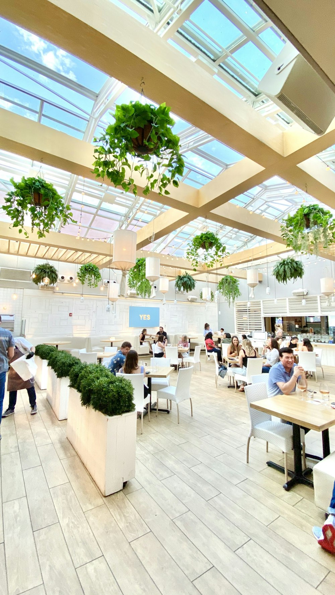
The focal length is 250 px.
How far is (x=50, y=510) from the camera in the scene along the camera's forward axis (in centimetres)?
212

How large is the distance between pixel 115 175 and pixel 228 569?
2.88 m

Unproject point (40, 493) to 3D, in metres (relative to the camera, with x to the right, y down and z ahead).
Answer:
(-1.22, 1.87, 2.35)

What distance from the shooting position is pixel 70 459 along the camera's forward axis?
2.92 m

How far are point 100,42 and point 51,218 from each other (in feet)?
5.94

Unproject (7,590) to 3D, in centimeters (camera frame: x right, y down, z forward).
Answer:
(-96, 176, 148)

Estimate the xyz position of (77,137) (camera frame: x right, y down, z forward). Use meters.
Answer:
(-1.63, -2.92, 4.47)

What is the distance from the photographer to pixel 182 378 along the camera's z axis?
399 centimetres

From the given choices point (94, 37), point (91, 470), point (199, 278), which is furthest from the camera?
point (199, 278)

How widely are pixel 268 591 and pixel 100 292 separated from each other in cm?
987

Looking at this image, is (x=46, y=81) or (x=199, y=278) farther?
(x=199, y=278)

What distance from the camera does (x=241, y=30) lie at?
8.74 feet

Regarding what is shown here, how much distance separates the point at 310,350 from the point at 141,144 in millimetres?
7360

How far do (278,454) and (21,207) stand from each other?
4348 millimetres

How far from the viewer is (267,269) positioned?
10.8m

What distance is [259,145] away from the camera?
8.93 ft

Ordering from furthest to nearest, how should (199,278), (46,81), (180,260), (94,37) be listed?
1. (199,278)
2. (180,260)
3. (46,81)
4. (94,37)

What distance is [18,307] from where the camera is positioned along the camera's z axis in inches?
349

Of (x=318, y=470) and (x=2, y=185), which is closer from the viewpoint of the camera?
(x=318, y=470)

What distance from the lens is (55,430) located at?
3.72 m

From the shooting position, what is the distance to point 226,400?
5402 mm

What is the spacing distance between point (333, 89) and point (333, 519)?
281cm

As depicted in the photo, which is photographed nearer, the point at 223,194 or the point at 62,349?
the point at 223,194
